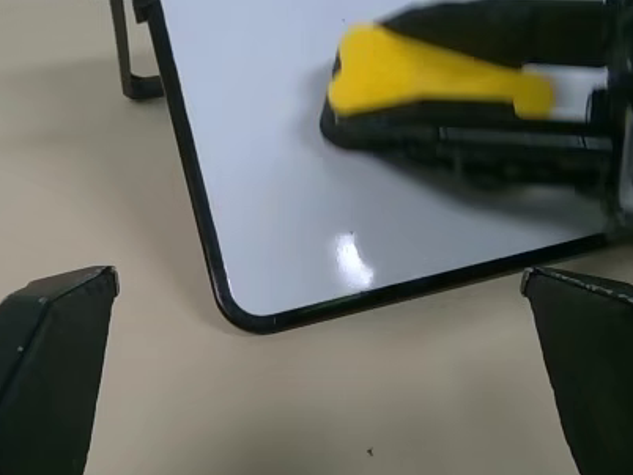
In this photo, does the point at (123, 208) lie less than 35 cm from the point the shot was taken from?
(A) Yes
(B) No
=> (A) Yes
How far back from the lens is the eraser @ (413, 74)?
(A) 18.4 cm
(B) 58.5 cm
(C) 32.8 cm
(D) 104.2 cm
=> (A) 18.4 cm
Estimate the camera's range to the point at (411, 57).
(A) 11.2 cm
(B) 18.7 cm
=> (B) 18.7 cm
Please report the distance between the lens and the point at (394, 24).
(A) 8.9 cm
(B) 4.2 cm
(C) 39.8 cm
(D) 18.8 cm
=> (D) 18.8 cm
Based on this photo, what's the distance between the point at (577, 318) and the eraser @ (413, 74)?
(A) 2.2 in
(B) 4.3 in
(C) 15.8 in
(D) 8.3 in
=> (B) 4.3 in
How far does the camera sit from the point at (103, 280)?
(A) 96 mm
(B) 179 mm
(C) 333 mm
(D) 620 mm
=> (A) 96 mm
